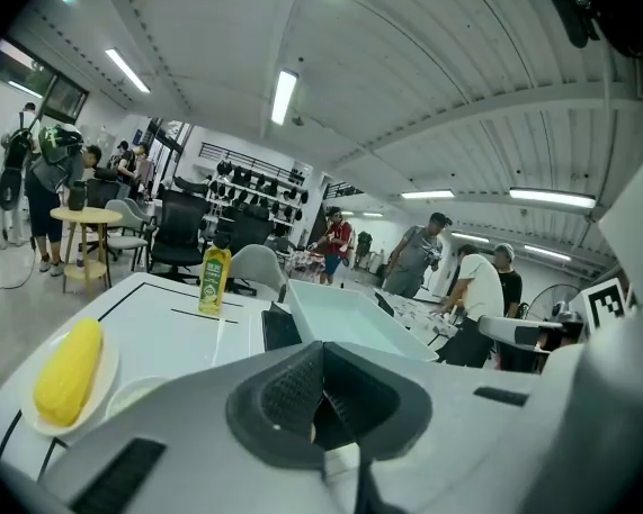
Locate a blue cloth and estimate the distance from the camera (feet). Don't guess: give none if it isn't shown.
none
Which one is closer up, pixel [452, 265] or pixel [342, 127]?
pixel [342, 127]
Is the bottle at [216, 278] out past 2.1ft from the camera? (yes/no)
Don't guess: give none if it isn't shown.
no
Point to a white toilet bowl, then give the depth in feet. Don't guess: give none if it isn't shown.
none
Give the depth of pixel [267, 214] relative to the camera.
6ft
